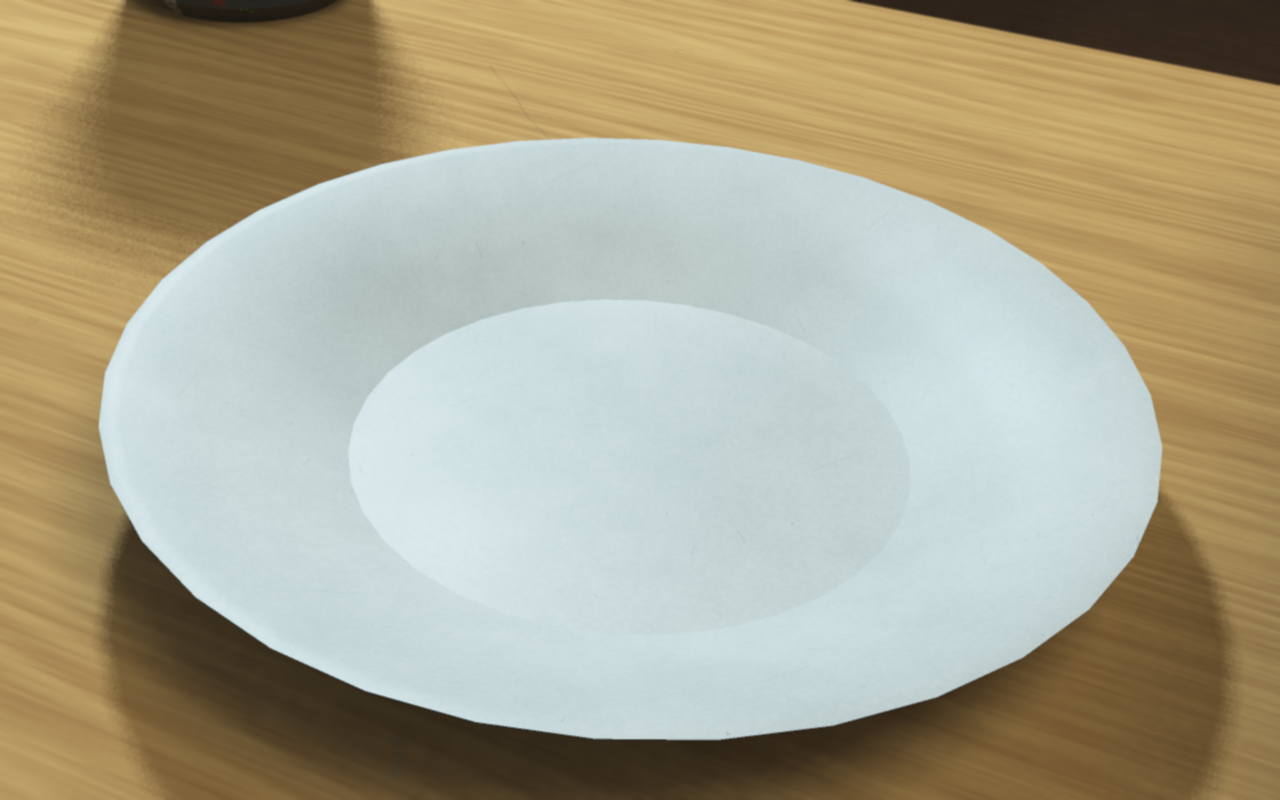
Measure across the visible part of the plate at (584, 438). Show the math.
Physical size ~ 15.9 cm
Opposite edges: (100, 433), (1161, 444)
Apparent size = sqrt((1161 - 100)**2 + (444 - 433)**2) = 1061 px
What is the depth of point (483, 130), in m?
0.370
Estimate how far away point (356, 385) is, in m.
0.271
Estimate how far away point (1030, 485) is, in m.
0.244
